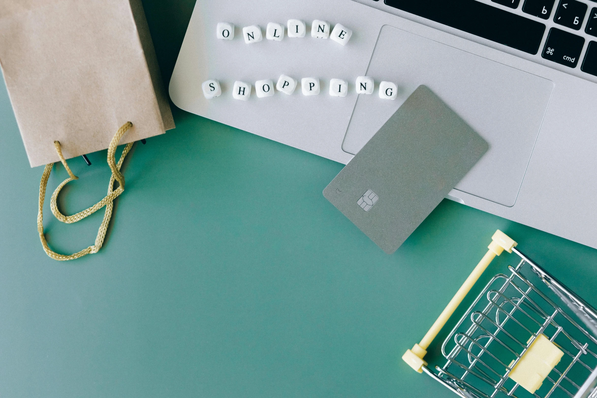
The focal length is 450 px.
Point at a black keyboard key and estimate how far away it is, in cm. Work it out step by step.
Position in the image: (563, 47)
Edges: (546, 42), (580, 53)
Span in the image = √((580 - 546)² + (53 - 42)²) = 36 px
Real span ≈ 2.0 cm
Depth = focal length × real span / span in the image = 450 × 2.0 / 36 = 25.0 cm
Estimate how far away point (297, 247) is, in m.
0.267
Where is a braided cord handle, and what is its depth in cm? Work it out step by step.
Position in the image: (89, 210)
Edges: (48, 254), (131, 123)
Span in the image = √((131 - 48)² + (254 - 123)²) = 155 px
Real span ≈ 8.9 cm
Depth = focal length × real span / span in the image = 450 × 8.9 / 155 = 25.8 cm
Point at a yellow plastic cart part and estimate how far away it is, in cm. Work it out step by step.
Position in the image: (457, 299)
Edges: (409, 364), (505, 234)
Span in the image = √((505 - 409)² + (364 - 234)²) = 162 px
Real span ≈ 9.3 cm
Depth = focal length × real span / span in the image = 450 × 9.3 / 162 = 25.8 cm
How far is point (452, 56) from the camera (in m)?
0.249
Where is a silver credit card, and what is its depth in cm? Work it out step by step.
Position in the image: (406, 169)
Edges: (356, 225), (456, 114)
Span in the image = √((456 - 356)² + (225 - 114)²) = 149 px
Real span ≈ 8.5 cm
Depth = focal length × real span / span in the image = 450 × 8.5 / 149 = 25.7 cm
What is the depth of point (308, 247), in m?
0.267
